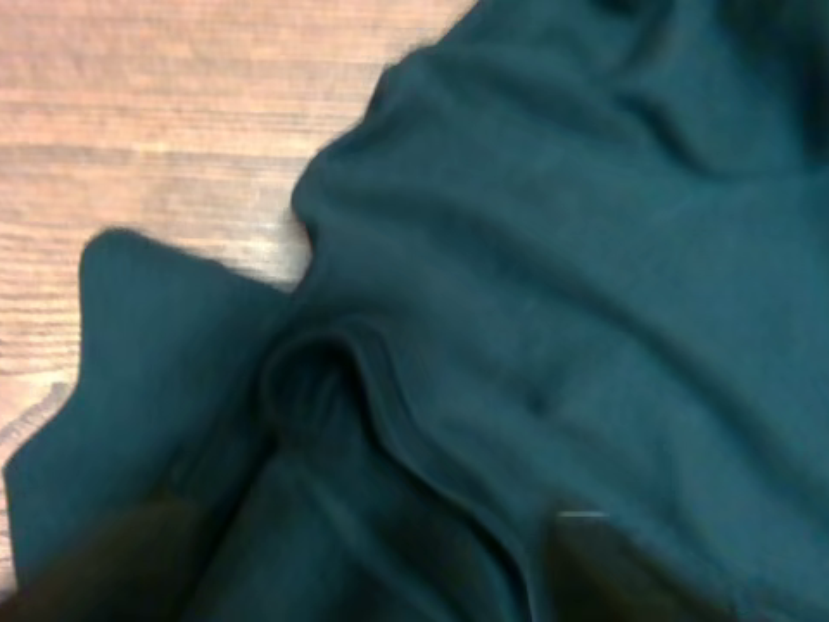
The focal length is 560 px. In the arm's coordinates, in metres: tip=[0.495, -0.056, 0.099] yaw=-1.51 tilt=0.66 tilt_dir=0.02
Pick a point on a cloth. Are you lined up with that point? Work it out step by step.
Cloth: pixel (555, 417)
Where the gripper would land if lowered straight down: (351, 469)
Gap right in the picture ≈ 0.071 m
Gap up in the picture ≈ 0.018 m
Picture right, in the arm's axes = (cos(yaw), sin(yaw)) = (cos(-1.51), sin(-1.51)) = (0.061, -0.998)
Picture up, in the arm's axes = (-sin(yaw), cos(yaw)) = (0.998, 0.061)
Move = gap right · picture right + gap up · picture up = 0.071 · (0.061, -0.998) + 0.018 · (0.998, 0.061) = (0.022, -0.070) m
Target = tip + move = (0.495, -0.056) + (0.022, -0.070) = (0.517, -0.126) m
Distance to move = √(0.022² + (-0.070)²) = 0.073 m
Lined up (within 0.02 m)? 0.073 ≥ 0.02, so no
